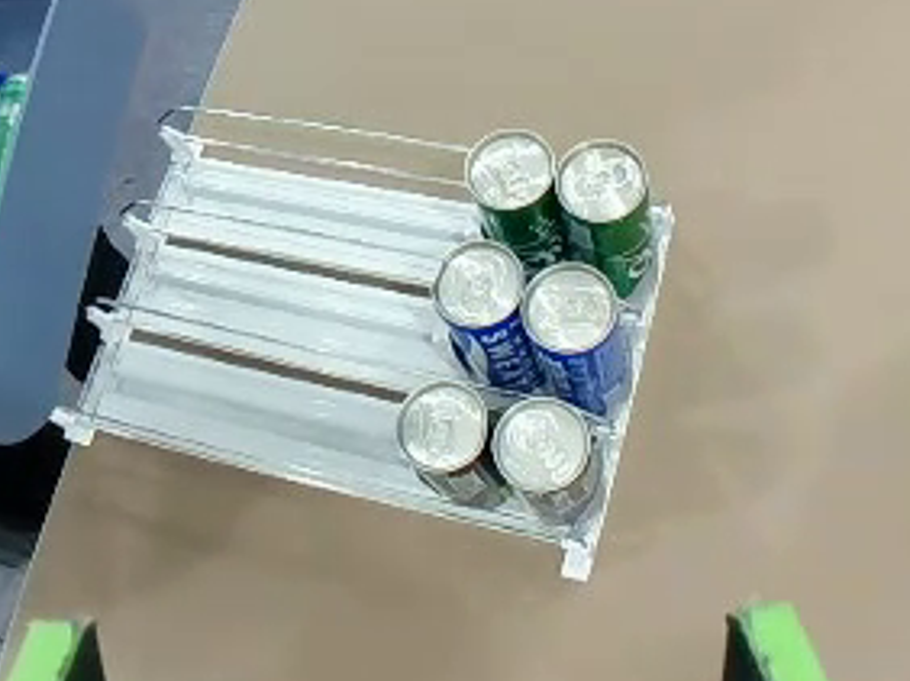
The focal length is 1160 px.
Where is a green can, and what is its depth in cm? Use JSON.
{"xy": [601, 182], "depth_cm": 63.7}
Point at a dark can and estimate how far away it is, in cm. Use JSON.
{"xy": [482, 282], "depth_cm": 62.9}
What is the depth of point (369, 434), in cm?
75.2
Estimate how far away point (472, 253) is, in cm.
63.8
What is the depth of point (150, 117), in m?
2.04
